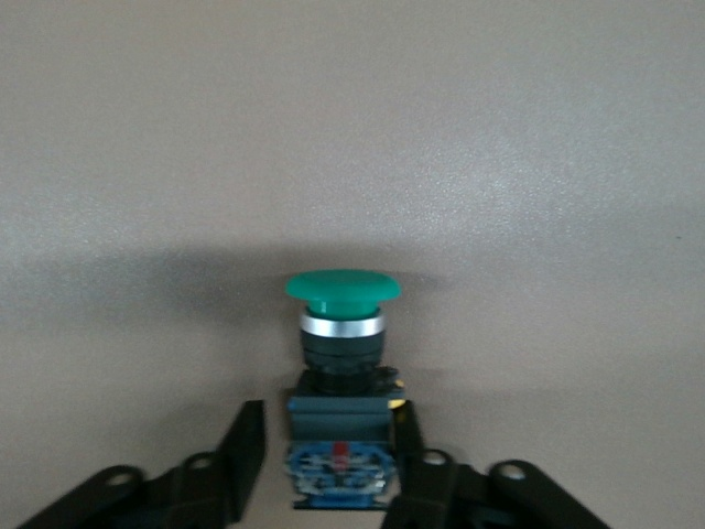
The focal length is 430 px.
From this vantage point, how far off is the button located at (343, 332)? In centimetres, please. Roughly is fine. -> About 14cm.
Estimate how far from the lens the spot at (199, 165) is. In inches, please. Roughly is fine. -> About 6in.
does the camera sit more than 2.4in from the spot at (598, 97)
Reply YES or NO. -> YES.
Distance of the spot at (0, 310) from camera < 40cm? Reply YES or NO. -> YES.
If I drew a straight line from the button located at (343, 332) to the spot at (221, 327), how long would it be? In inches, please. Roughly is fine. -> About 2in.
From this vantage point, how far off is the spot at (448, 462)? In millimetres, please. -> About 114mm.
